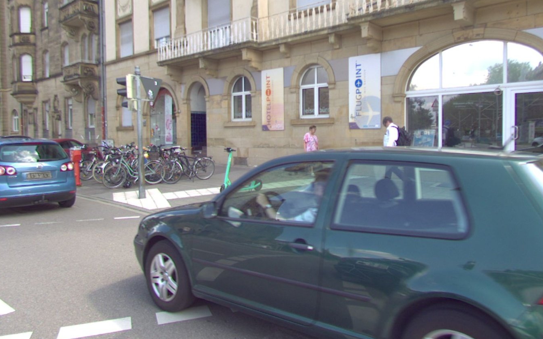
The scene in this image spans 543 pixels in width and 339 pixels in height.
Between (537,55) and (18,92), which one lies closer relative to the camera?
(537,55)

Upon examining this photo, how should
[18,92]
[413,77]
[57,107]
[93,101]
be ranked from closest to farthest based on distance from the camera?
[413,77] → [93,101] → [57,107] → [18,92]

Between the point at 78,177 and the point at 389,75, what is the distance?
28.3 feet

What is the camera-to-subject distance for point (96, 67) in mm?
24162

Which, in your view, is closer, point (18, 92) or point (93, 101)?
point (93, 101)

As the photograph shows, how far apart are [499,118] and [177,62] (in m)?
13.0

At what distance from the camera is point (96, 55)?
24226 mm

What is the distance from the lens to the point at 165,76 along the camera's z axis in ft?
59.4

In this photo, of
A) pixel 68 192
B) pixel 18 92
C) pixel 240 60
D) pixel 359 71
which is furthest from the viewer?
pixel 18 92

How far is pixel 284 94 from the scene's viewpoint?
47.2 feet

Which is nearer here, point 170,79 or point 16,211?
point 16,211

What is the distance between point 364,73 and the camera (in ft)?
40.0

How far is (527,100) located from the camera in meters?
9.61

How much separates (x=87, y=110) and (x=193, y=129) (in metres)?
10.9

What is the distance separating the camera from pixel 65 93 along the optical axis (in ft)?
90.3

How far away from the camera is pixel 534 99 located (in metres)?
9.53

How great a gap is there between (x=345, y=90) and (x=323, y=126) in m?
1.41

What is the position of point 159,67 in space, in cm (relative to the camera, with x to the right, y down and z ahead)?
(-502, -449, 1811)

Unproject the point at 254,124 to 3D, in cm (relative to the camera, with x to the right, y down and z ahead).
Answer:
(-63, -169, 1550)

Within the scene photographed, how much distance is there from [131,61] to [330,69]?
12930 millimetres

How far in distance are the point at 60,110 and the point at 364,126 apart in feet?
78.5

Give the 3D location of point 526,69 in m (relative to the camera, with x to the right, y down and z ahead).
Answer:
(6.14, -2.35, 9.51)

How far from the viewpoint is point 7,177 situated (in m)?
7.67
